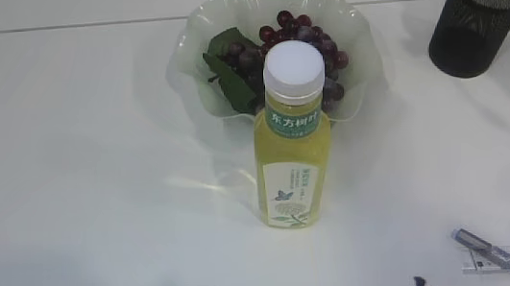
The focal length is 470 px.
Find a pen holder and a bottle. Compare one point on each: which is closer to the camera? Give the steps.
Pen holder: at (478, 14), depth ~ 50.2 cm
Bottle: at (293, 127), depth ~ 33.6 cm
Comparison: 33.6 < 50.2
Answer: bottle
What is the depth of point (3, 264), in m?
0.443
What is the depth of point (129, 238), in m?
0.461
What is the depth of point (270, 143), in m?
0.355
